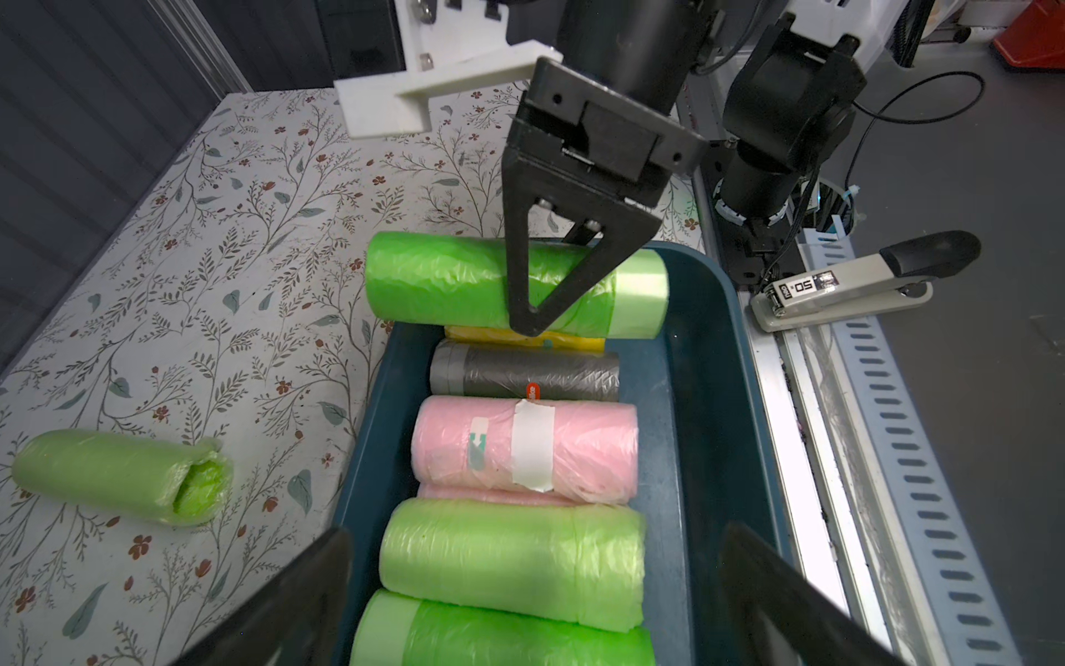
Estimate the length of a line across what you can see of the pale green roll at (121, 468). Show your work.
Real size ~ 5.5 cm
Opposite edges: (118, 513), (125, 435)
Apparent size = sqrt((125 - 118)**2 + (513 - 435)**2) = 78 px
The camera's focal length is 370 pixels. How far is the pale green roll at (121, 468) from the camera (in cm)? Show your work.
Distance = focal length * real size / apparent size = 370 * 5.5 / 78 = 26.1 cm
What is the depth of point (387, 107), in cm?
14.7
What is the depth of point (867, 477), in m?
0.269
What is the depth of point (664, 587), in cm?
24.7
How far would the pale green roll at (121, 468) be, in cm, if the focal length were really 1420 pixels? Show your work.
Distance = focal length * real size / apparent size = 1420 * 5.5 / 78 = 100.1 cm
